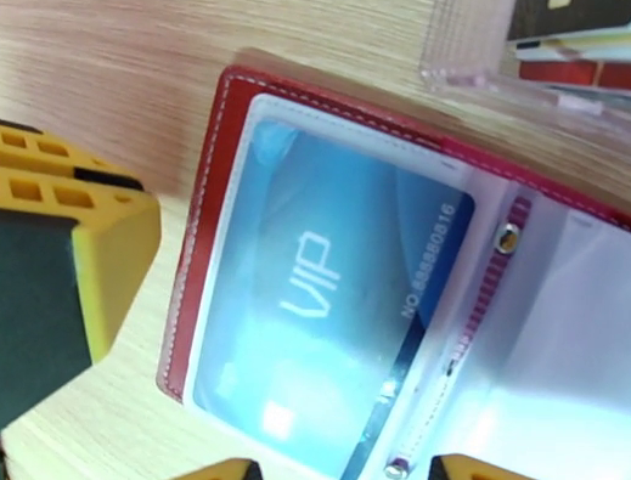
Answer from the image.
The surface at 112,432 sits deeper in the scene than the surface at 367,198, by 7.2 centimeters.
The additional distance from the camera to the surface at 133,456, beyond the surface at 595,153, is 8.2 centimeters.
The camera sees the blue VIP card at pixel 336,293 at a depth of 11.9 centimeters.
The camera is separated from the surface at 465,370 by 11.3 centimeters.
The surface at 619,282 has a depth from the camera of 9.7 centimeters.
The distance from the camera to the surface at 372,180 is 11.0 centimeters.
The distance from the surface at 367,198 to the blue VIP card at pixel 336,293 is 2.4 centimeters.
